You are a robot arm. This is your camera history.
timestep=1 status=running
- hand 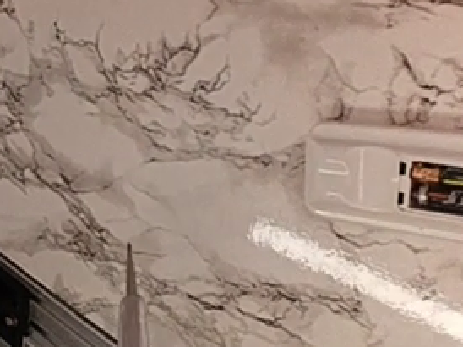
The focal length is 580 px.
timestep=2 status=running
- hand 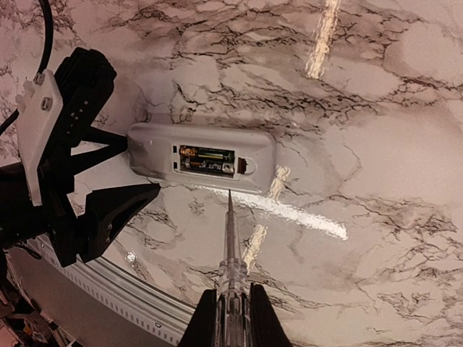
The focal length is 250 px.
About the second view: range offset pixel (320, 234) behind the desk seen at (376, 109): 0.043m.
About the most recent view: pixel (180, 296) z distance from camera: 0.285m.
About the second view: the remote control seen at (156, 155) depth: 0.204m.
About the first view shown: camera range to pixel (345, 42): 0.291m.
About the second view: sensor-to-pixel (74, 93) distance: 0.102m.
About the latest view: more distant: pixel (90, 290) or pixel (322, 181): Pixel (90, 290).
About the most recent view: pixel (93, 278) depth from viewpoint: 0.345m.
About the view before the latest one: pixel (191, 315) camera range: 0.380m.
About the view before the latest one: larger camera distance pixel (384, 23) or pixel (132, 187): Pixel (132, 187).
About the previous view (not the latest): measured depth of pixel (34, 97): 0.458m.
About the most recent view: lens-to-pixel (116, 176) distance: 0.255m.
